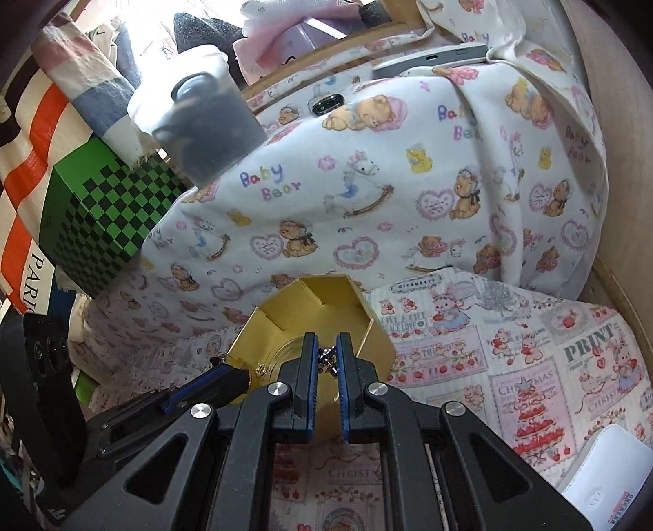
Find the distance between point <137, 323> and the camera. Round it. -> around 30 centimeters
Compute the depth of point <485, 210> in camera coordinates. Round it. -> around 16 centimeters
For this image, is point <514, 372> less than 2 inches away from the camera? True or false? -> false
